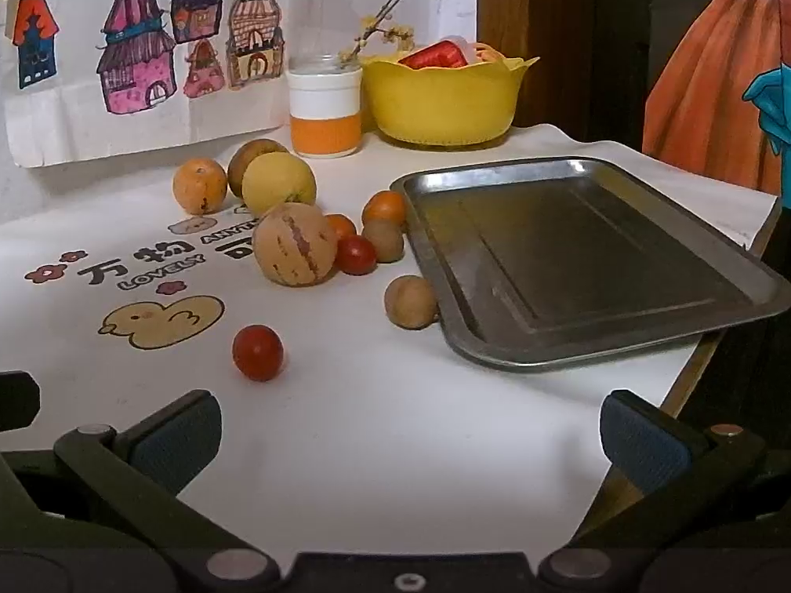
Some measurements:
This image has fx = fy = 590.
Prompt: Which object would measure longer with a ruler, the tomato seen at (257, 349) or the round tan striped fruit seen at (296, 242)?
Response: round tan striped fruit

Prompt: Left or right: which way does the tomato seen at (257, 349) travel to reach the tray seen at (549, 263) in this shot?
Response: right

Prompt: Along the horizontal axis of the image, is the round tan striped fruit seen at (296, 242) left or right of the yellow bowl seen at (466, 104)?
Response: left

